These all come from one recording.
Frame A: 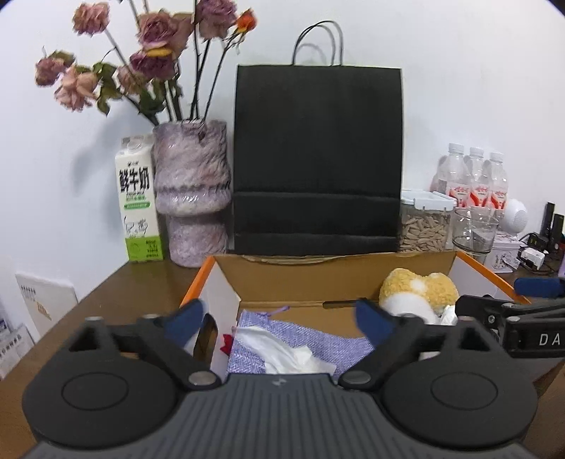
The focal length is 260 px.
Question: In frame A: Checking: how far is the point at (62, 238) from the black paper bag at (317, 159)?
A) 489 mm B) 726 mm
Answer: B)

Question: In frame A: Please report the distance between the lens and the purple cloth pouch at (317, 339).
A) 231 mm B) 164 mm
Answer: A)

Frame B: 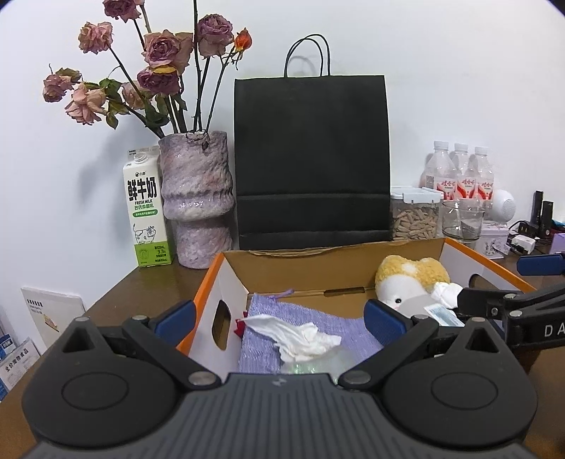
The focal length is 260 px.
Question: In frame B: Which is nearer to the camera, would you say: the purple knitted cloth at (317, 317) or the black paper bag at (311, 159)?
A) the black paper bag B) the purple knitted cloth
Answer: B)

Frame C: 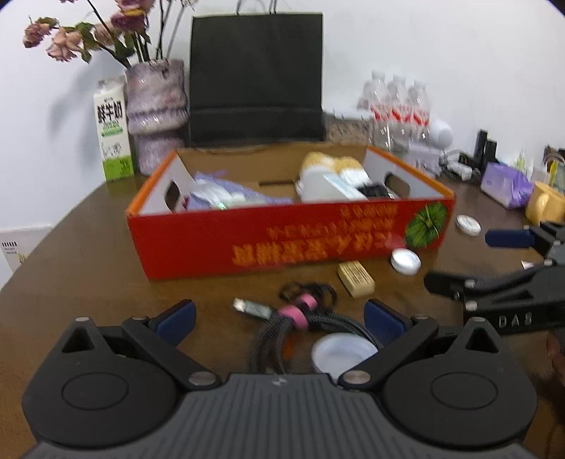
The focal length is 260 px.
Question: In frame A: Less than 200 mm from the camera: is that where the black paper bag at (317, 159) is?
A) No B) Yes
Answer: A)

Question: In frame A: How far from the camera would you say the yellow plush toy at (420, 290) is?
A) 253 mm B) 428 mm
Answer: A)

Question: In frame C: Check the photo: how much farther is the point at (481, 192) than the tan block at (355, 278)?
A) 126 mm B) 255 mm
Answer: B)

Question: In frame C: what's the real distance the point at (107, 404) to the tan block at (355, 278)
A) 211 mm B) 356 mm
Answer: A)

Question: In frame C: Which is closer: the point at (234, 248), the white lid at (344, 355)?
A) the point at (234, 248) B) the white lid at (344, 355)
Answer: B)

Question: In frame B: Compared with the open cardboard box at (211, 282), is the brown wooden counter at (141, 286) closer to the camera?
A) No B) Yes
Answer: A)

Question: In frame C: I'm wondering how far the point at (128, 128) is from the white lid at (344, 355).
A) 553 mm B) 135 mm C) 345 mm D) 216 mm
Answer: A)

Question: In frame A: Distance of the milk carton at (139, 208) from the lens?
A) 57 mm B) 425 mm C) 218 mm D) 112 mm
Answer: B)

